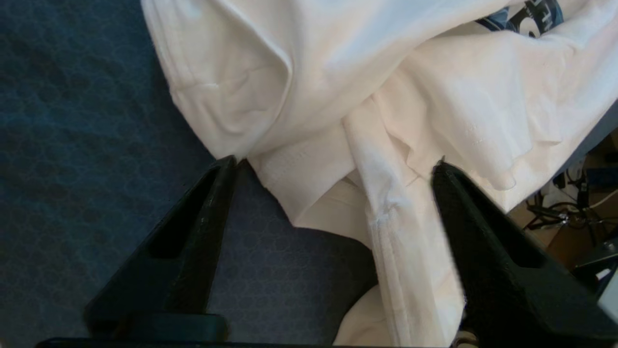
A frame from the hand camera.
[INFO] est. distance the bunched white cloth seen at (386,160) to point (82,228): 12.8 centimeters.
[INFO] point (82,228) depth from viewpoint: 12.1 centimeters.
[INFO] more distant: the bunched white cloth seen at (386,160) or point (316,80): The bunched white cloth seen at (386,160).
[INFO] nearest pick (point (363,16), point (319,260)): Point (363,16).
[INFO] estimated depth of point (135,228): 12.5 centimeters.
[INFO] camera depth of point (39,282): 12.1 centimeters.
